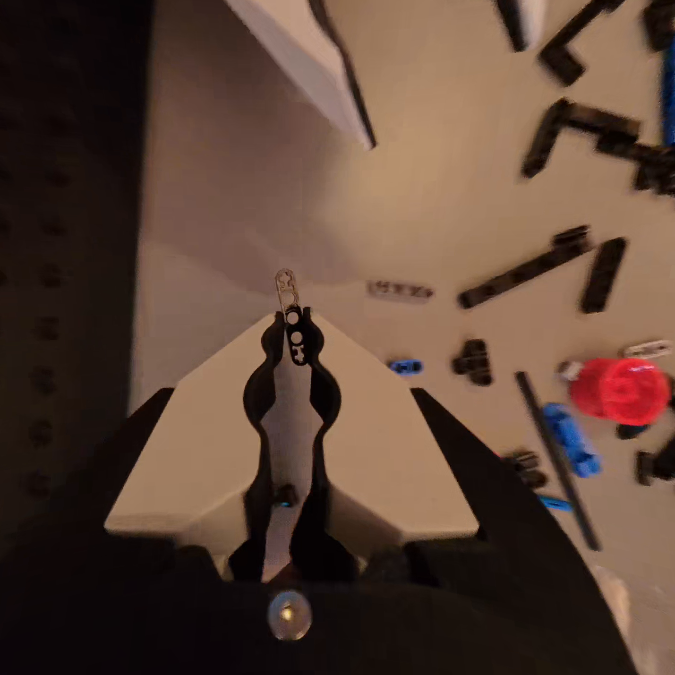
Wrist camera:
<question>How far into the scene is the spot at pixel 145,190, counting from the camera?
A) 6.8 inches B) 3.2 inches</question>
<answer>A</answer>
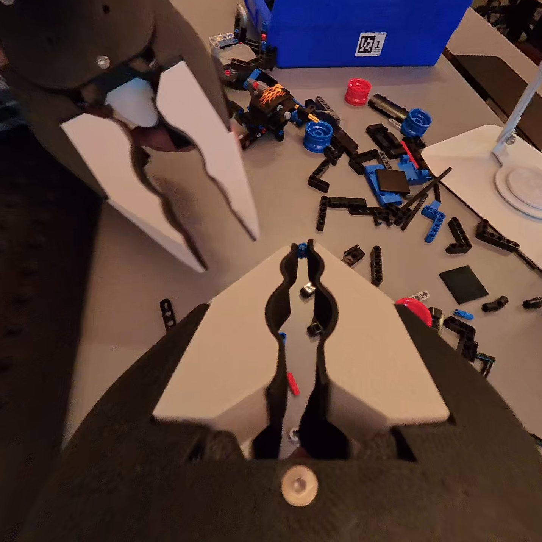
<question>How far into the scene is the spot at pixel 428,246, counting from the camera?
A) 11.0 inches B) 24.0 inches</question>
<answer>A</answer>
